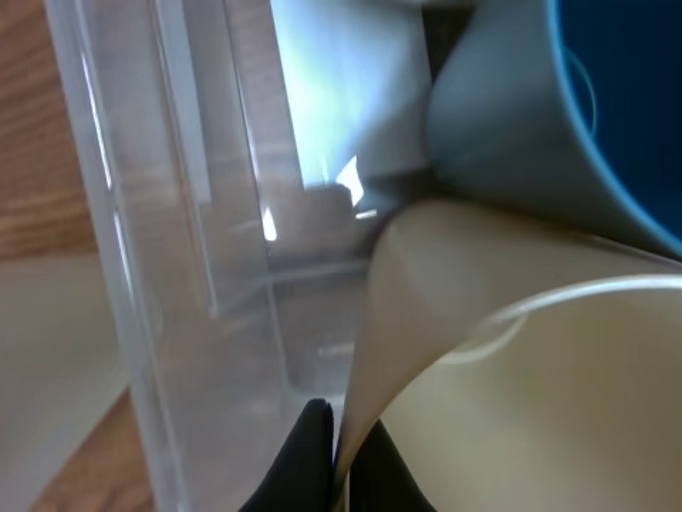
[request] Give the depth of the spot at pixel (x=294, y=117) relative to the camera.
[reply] Estimated at 9.0 in.
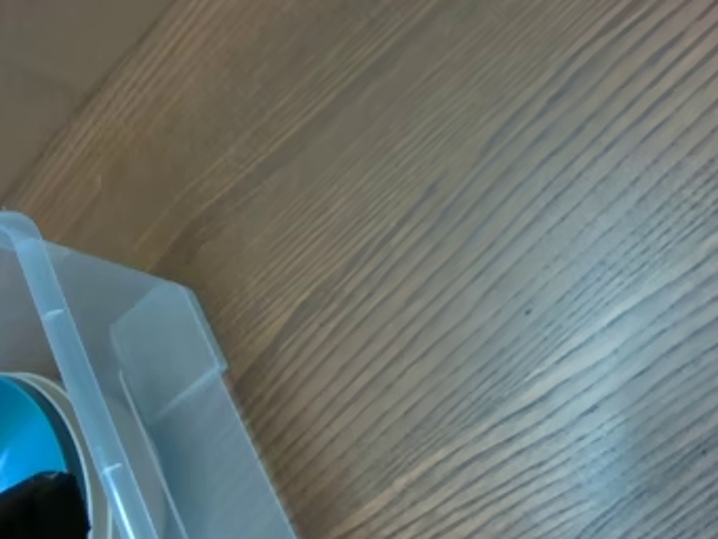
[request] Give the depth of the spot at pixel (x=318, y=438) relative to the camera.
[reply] Estimated at 15.9 in.
